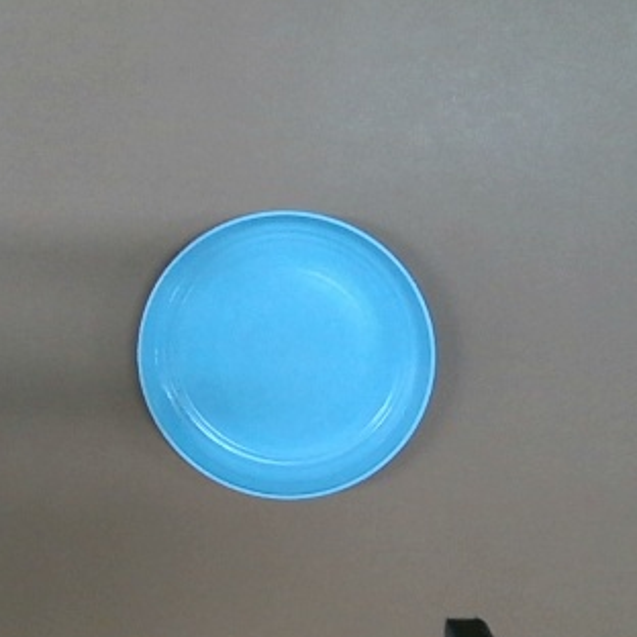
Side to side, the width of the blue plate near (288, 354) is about 19.8 cm.
